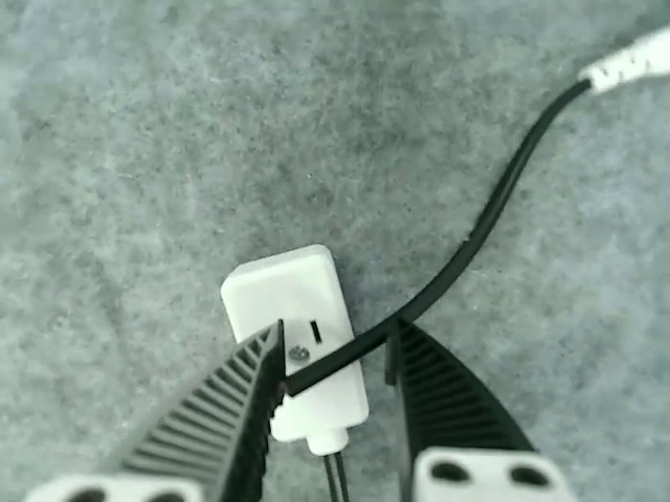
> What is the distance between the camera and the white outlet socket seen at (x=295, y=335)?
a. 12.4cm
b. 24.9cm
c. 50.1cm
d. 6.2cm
a
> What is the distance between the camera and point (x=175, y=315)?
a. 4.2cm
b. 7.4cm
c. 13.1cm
c
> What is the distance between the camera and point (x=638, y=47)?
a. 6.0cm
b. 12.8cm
b
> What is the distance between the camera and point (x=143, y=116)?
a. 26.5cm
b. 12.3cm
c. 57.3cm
b
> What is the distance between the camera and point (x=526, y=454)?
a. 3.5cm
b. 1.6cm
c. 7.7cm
c
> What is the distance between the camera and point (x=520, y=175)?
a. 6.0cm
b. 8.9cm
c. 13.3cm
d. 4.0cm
c
